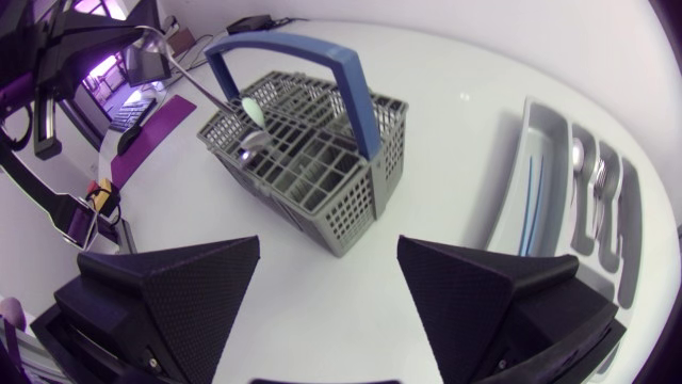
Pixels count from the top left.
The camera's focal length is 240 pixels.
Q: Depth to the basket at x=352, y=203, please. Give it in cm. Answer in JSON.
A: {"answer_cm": 21.5}
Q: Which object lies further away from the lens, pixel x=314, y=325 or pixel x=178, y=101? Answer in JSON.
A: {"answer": "pixel x=178, y=101"}
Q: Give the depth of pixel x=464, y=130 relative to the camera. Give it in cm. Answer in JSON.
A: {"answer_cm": 33.9}
